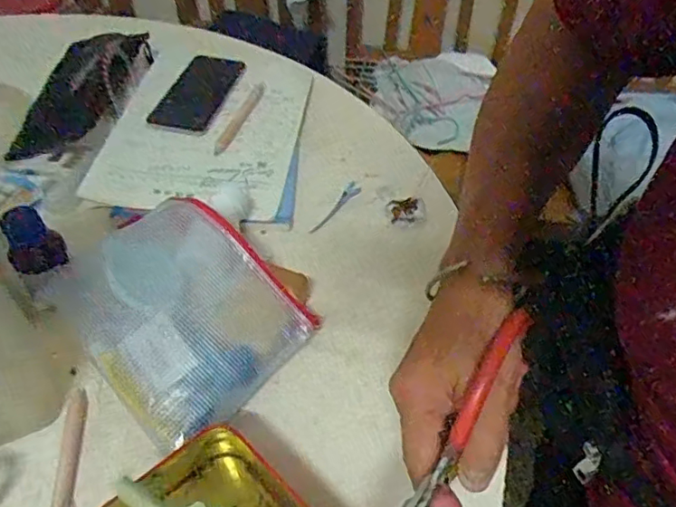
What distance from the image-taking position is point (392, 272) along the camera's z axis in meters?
0.55

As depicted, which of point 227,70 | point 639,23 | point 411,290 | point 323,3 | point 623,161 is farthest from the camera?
point 323,3

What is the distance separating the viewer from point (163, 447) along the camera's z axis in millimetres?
414

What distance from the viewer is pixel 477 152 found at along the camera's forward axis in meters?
0.41

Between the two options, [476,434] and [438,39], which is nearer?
[476,434]

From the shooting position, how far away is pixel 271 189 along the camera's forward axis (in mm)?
604

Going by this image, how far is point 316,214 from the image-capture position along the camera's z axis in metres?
0.59

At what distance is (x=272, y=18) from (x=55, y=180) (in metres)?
0.68

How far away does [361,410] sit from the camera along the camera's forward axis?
459 mm

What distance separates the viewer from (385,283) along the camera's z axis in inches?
21.12

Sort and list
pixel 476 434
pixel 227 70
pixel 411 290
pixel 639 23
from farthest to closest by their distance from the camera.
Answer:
pixel 227 70 > pixel 411 290 > pixel 639 23 > pixel 476 434

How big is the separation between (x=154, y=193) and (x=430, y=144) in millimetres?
678

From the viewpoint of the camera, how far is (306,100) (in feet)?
2.29

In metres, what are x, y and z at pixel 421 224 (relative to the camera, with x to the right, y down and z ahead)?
(0.086, -0.029, 0.580)

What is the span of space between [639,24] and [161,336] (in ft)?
1.30

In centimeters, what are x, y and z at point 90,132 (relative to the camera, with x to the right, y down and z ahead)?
(-28.8, -14.1, 65.4)

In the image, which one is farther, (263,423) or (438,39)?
(438,39)

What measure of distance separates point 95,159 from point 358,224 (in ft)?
0.99

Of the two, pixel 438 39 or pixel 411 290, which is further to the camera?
pixel 438 39

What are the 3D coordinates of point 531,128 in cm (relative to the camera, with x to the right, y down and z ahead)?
(13.6, -8.8, 39.5)

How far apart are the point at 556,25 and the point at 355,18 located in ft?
3.12

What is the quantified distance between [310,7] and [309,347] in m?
0.91

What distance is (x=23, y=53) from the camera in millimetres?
782
